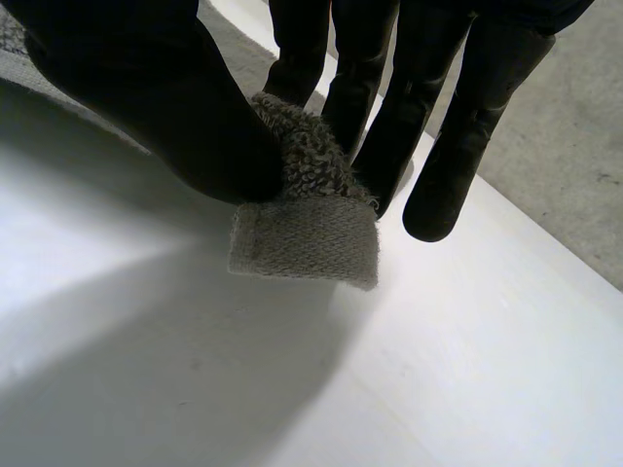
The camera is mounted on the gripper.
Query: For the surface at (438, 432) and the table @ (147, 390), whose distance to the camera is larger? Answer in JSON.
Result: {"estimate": "surface at (438, 432)"}
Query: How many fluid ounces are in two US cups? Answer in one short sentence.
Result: Two US cups hold 16 fluid ounces.
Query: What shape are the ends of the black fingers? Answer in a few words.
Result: Rounded and blunt
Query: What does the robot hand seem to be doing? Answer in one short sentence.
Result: It seems to be handling a piece of cloth over a white surface.
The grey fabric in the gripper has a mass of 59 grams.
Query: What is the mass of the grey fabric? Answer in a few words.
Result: 59 grams
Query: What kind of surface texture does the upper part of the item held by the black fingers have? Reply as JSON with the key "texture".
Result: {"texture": "fuzzy and looped"}
